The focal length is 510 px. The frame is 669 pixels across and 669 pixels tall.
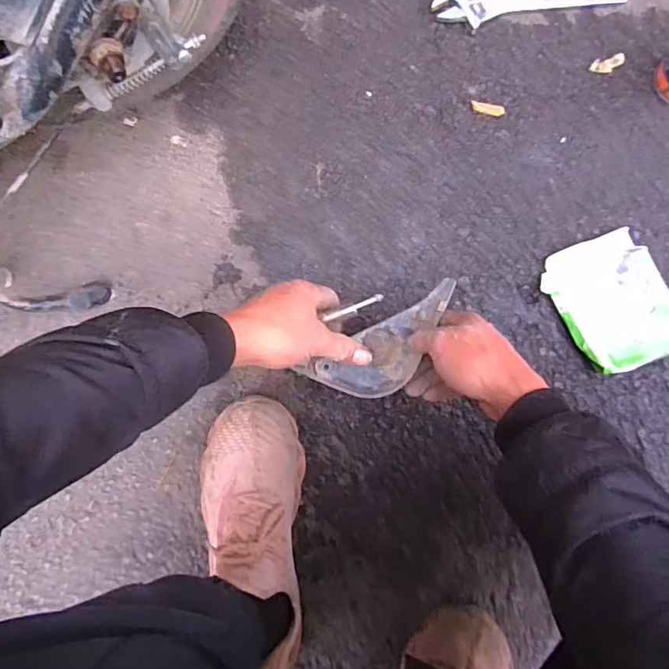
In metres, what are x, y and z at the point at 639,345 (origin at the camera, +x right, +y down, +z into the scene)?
(0.348, 0.009, 0.599)

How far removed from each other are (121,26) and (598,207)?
0.554m

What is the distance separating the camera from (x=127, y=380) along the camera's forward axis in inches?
12.25

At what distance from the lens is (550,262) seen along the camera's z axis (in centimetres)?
61.4

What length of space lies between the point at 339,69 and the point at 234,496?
52.7 centimetres

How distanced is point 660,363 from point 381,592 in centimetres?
41.6

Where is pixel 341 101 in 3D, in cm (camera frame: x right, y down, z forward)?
(0.9, -30.3, 63.2)

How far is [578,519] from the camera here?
1.091 ft

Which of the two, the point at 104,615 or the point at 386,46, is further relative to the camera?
the point at 386,46

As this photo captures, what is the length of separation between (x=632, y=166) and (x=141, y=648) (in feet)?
2.244

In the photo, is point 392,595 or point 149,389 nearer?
point 149,389

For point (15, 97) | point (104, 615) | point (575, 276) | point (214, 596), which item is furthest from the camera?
point (575, 276)

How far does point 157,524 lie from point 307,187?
1.452 feet

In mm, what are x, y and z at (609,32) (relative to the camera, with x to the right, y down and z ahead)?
(351, -385, 617)

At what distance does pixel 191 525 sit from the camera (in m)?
0.627

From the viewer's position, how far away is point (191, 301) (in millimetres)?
636

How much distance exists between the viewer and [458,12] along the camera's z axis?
0.607m

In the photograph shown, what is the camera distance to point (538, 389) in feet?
1.319

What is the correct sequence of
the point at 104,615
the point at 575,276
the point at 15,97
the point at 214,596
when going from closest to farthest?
the point at 104,615 < the point at 15,97 < the point at 214,596 < the point at 575,276

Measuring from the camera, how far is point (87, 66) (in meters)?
0.393

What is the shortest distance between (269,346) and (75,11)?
0.276 meters

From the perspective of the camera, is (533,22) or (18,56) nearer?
(18,56)

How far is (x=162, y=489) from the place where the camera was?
63.4 centimetres
